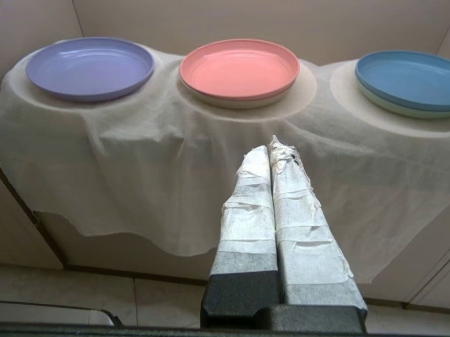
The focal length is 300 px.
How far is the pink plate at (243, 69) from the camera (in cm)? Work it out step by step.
True size ≈ 19.7 cm
Opposite edges: (180, 69), (299, 69)
Size in the image = 299 - 180 = 119 px
Distance from the camera = focal length × true size / size in the image = 300 × 19.7 / 119 = 49.7 cm
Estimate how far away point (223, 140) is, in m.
0.45
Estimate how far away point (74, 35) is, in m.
0.67
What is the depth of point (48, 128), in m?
0.45
